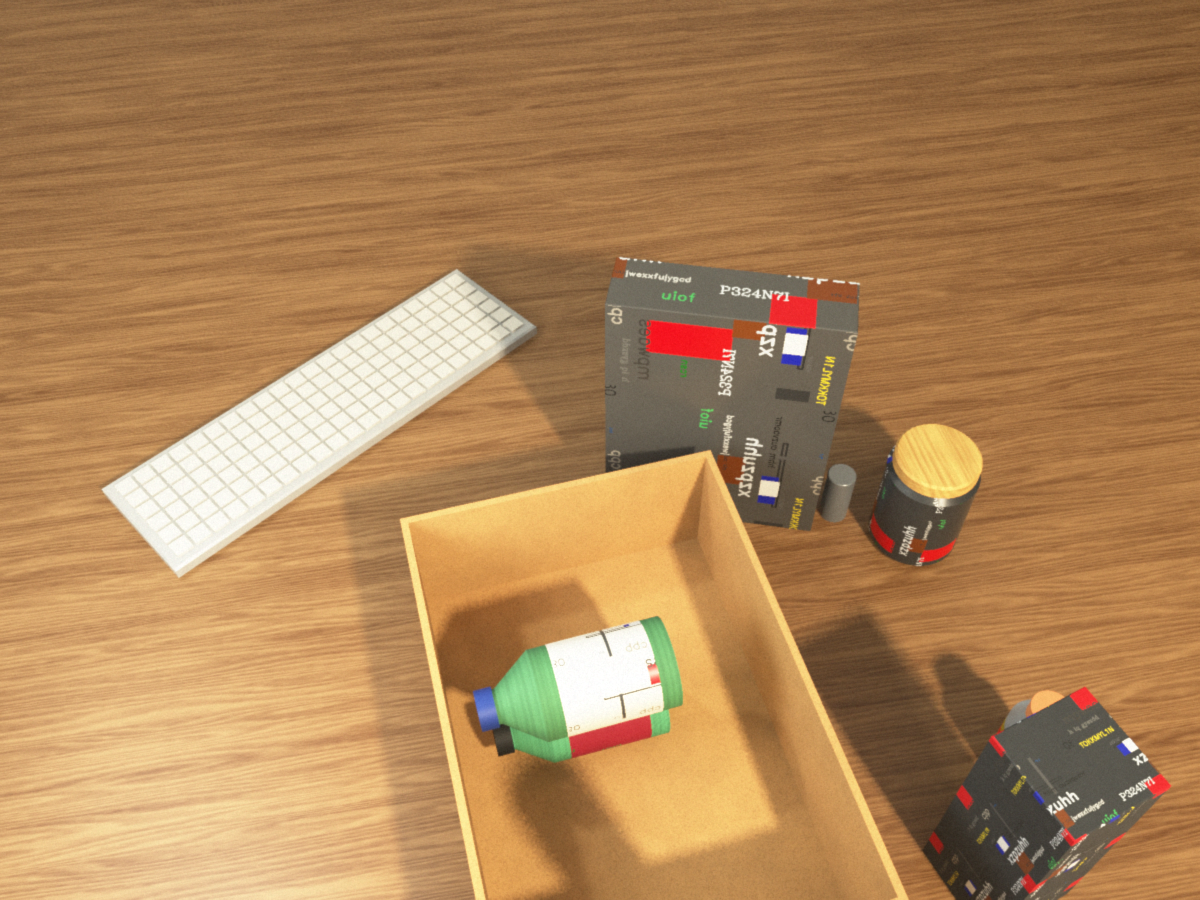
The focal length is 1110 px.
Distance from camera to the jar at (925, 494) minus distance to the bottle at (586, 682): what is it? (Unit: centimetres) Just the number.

13.4

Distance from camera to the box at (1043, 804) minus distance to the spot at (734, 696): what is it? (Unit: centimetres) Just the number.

-25.6

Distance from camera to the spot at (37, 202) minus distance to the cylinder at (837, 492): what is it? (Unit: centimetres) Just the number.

34.3

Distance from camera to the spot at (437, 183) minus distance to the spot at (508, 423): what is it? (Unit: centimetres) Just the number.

24.6

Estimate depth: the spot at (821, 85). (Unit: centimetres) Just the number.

147.8

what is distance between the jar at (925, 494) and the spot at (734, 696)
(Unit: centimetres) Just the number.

22.9

